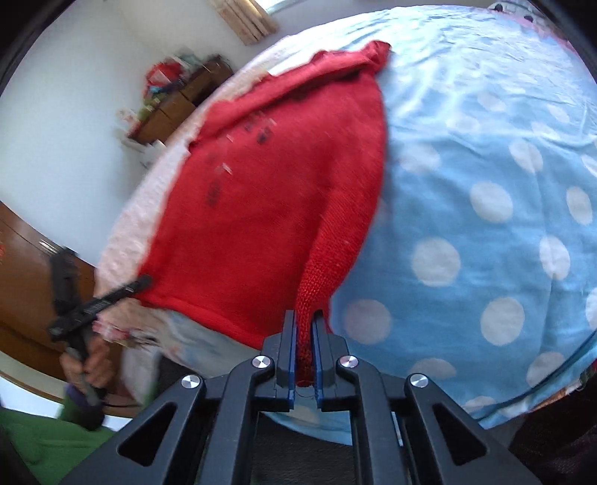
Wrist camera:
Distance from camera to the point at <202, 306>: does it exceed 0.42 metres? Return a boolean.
False

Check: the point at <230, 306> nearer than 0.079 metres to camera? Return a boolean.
False

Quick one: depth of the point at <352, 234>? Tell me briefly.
It's roughly 0.133 metres from the lens.

